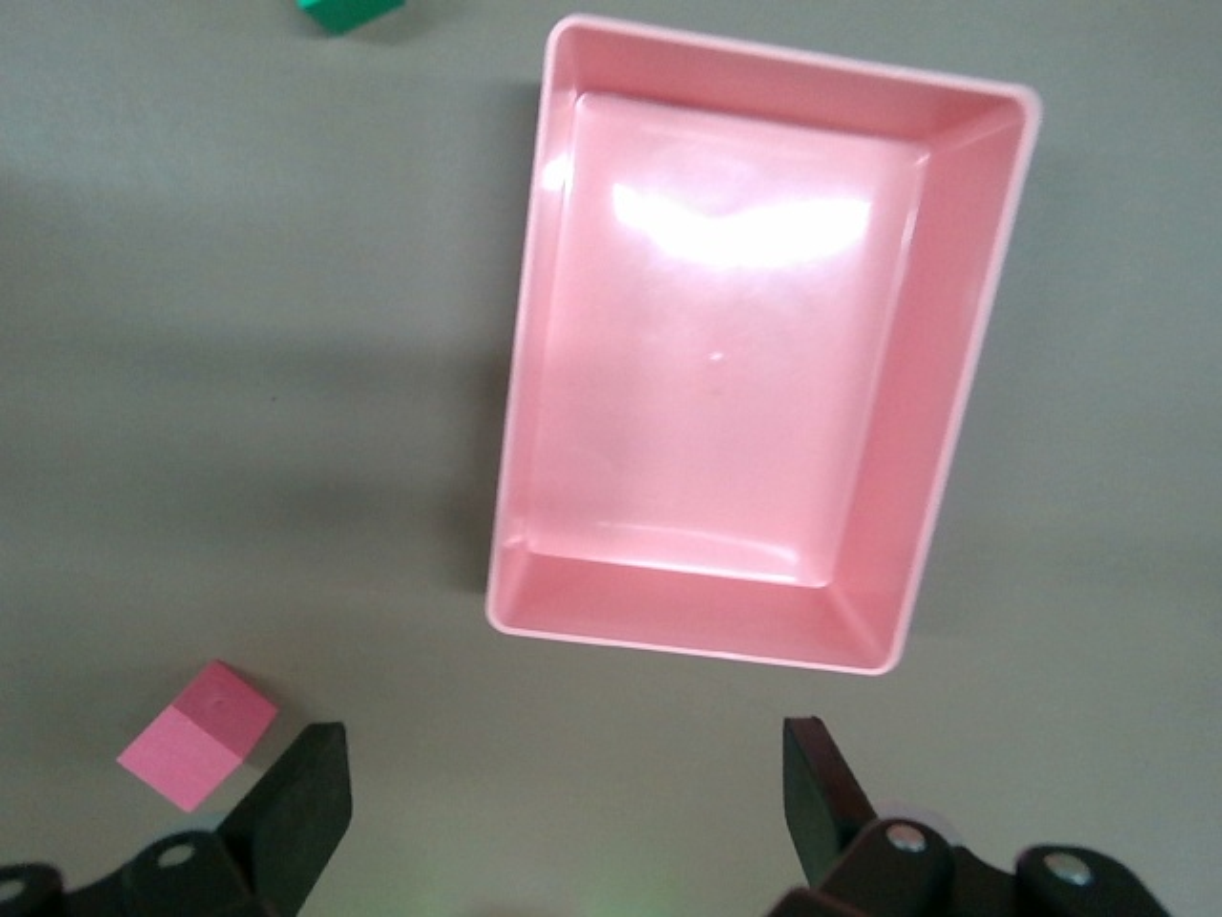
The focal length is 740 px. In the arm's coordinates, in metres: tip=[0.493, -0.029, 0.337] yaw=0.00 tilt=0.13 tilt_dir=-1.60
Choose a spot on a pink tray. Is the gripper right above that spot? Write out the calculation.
Pink tray: at (770, 228)
Going straight down, the gripper lands at: (596, 428)
Offset right in the picture ≈ 0.112 m
Offset up in the picture ≈ 0.129 m
Picture right, in the arm's axes = (cos(yaw), sin(yaw)) = (cos(0.00), sin(0.00)) = (1.000, 0.000)
Picture up, in the arm's axes = (-sin(yaw), cos(yaw)) = (0.000, 1.000)
Move = offset right · picture right + offset up · picture up = 0.112 · (1.000, 0.000) + 0.129 · (0.000, 1.000) = (0.112, 0.129) m
New position = tip + move = (0.493, -0.029) + (0.112, 0.129) = (0.605, 0.100) m
Distance to move = √(0.112² + 0.129²) = 0.171 m
Lined up (within 0.02 m)? 0.171 ≥ 0.02, so no
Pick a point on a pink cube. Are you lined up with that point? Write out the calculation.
Pink cube: at (205, 734)
Going straight down, the gripper lands at: (596, 428)
Offset right in the picture ≈ -0.258 m
Offset up in the picture ≈ -0.188 m
Picture right, in the arm's axes = (cos(yaw), sin(yaw)) = (cos(0.00), sin(0.00)) = (1.000, 0.000)
Picture up, in the arm's axes = (-sin(yaw), cos(yaw)) = (0.000, 1.000)
Move = offset right · picture right + offset up · picture up = -0.258 · (1.000, 0.000) + (-0.188) · (0.000, 1.000) = (-0.258, -0.188) m
New position = tip + move = (0.493, -0.029) + (-0.258, -0.188) = (0.235, -0.217) m
Distance to move = √((-0.258)² + (-0.188)²) = 0.319 m
Lined up (within 0.02 m)? 0.319 ≥ 0.02, so no
